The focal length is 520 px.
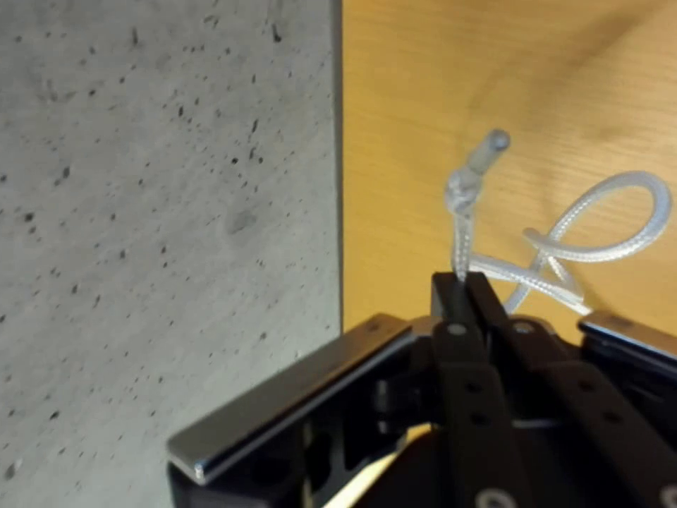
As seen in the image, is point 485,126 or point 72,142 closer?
point 72,142

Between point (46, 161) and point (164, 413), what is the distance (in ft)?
0.571

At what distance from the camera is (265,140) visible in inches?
12.18

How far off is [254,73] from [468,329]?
21.0 centimetres

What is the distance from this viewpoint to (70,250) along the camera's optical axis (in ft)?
0.711

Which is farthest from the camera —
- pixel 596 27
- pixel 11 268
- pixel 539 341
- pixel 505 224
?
pixel 505 224

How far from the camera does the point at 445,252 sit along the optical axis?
0.388m

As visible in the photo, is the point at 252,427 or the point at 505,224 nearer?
the point at 252,427

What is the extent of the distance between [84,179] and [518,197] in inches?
9.64

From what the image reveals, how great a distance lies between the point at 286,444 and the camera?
94 mm

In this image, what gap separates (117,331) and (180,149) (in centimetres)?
9.3

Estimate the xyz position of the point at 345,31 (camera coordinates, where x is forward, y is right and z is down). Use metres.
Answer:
(0.326, 0.005, -0.140)

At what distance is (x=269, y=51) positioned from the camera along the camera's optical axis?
11.31 inches

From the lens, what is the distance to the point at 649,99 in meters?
0.254

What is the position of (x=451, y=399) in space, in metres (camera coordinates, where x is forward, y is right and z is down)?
(0.091, 0.020, 0.026)

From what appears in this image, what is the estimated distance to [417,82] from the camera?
319 mm

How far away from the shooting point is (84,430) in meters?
0.260
